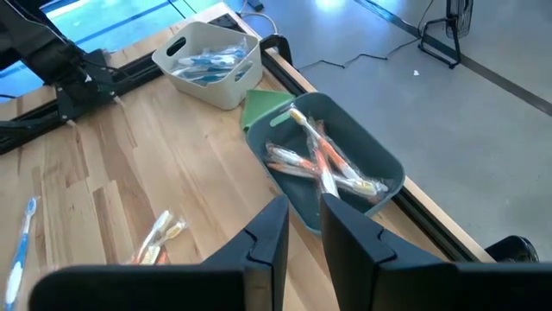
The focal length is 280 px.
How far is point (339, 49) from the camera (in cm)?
189.0
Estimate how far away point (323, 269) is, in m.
0.36
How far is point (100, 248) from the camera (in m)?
0.43
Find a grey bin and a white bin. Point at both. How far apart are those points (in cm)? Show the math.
Grey bin: pixel (376, 162), depth ~ 37.8 cm
White bin: pixel (205, 35), depth ~ 60.6 cm
Difference in the image plane ~ 40.0 cm
Depth difference = 60.6 - 37.8 = 22.8 cm
Straight-line distance = sqrt(difference in the image plane**2 + depth difference**2) = sqrt(40.0**2 + 22.8**2) = 46.0 cm
